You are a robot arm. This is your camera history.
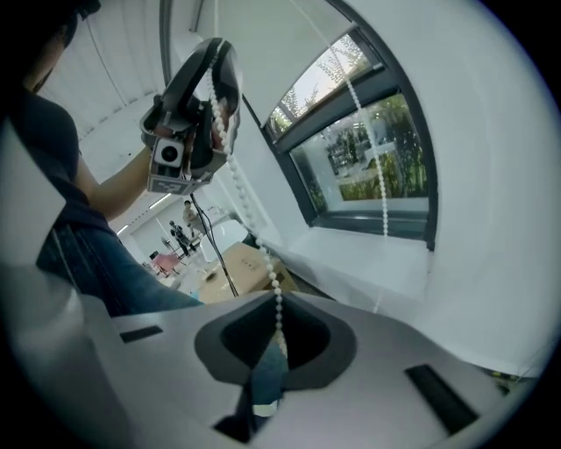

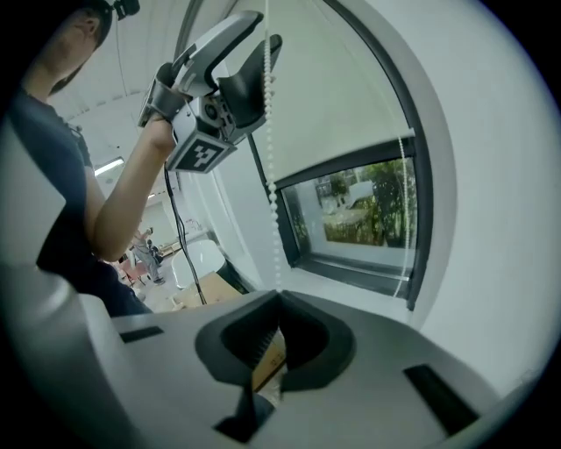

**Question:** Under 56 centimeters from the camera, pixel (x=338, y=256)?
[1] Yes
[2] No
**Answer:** [2]

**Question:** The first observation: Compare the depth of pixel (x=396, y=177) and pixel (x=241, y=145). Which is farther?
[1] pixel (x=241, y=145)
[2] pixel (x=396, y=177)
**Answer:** [1]

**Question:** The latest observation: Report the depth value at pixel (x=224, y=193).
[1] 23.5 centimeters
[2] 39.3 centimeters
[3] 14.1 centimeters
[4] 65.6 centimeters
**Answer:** [4]

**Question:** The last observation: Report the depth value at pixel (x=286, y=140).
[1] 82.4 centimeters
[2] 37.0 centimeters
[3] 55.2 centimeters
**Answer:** [3]

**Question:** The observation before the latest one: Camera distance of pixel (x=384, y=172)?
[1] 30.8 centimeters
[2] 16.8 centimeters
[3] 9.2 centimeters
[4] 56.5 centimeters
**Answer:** [4]

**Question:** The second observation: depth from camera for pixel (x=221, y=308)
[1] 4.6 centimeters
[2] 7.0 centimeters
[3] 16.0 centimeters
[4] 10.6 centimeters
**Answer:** [2]

